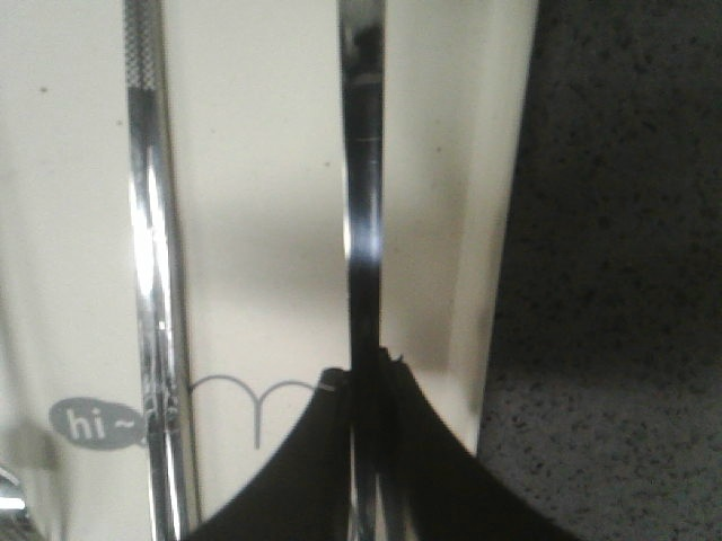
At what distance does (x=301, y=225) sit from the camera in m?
0.149

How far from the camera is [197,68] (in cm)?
14.2

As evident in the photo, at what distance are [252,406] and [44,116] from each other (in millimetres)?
98

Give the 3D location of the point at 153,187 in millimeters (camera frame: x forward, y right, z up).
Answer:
(151, -55, 19)

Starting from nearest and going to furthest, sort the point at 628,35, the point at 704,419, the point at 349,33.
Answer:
the point at 349,33, the point at 628,35, the point at 704,419

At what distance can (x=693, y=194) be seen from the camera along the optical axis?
137 mm

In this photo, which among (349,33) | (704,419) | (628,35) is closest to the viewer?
(349,33)

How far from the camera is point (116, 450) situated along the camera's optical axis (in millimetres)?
175

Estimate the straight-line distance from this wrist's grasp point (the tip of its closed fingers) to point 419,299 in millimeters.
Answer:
42

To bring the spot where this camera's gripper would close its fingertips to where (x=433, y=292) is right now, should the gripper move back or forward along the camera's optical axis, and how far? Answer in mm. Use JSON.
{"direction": "forward", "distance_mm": 33}

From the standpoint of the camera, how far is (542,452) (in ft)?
0.523

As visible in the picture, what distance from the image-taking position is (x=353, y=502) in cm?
6.9

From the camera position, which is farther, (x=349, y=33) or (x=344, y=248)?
(x=344, y=248)

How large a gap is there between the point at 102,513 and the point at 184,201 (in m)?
0.109

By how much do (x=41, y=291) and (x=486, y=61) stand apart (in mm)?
139

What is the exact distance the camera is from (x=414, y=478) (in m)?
0.075

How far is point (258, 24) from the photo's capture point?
0.138 m

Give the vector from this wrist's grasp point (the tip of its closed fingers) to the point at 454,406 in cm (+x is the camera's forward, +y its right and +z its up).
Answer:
(4.1, 2.4, -1.0)

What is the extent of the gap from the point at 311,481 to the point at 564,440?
10.8 cm

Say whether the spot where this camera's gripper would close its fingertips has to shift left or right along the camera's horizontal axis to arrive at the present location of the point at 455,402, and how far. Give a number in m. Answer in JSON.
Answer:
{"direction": "right", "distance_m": 0.025}

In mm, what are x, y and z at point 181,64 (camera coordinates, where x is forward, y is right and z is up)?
(142, -45, 49)

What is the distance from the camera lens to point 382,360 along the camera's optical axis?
11.1 cm

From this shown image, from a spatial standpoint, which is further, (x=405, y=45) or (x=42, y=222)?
(x=42, y=222)

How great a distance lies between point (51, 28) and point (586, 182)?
0.463 feet

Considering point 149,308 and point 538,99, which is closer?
point 538,99

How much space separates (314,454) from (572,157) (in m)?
0.098

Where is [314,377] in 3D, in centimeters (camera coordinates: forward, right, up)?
(16.0, -1.3, -3.5)
